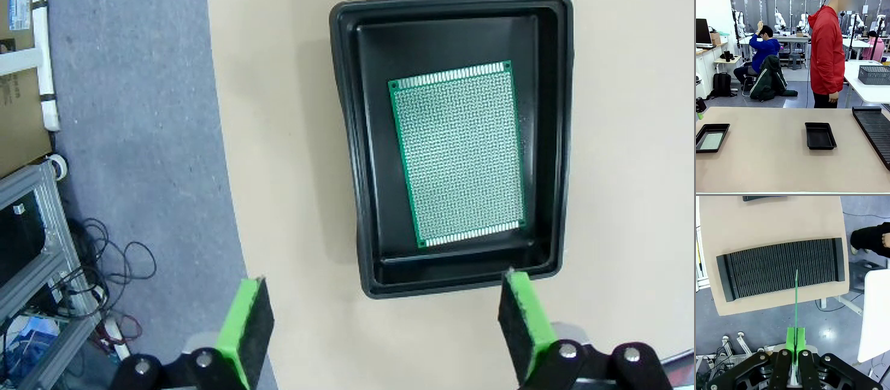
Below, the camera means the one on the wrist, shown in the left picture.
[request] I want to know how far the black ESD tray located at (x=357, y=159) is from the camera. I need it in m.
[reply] About 0.250m from the camera.
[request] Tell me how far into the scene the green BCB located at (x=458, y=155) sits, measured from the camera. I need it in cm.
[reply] Its depth is about 28.3cm.
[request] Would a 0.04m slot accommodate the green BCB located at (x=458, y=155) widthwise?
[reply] No
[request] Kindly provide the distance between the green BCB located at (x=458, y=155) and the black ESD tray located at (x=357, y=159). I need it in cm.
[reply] 7.2cm
